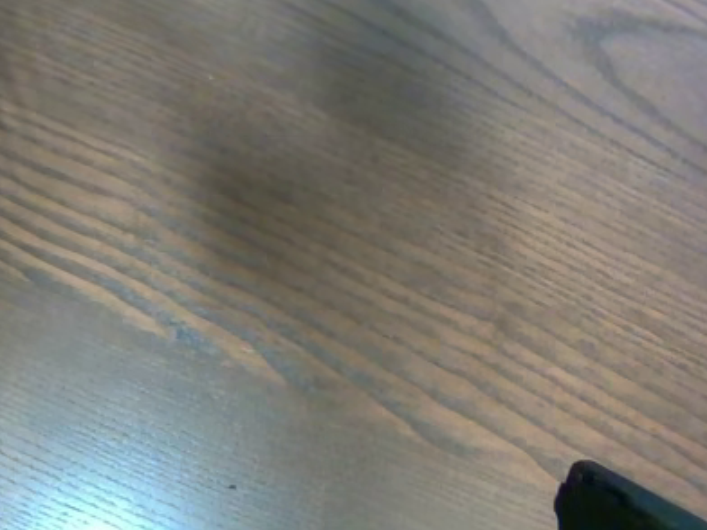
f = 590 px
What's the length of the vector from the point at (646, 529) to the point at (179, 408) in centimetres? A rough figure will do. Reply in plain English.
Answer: Estimated: 23 cm.
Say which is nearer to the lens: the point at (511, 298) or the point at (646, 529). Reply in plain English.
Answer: Looks like the point at (646, 529).
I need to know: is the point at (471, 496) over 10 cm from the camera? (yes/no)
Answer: yes
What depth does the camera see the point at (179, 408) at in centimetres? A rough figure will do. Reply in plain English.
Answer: Approximately 27 cm.
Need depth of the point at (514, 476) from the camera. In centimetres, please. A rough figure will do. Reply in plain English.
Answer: The point at (514, 476) sits about 31 cm away.
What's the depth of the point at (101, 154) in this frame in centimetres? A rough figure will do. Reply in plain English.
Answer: Roughly 29 cm from the viewpoint.
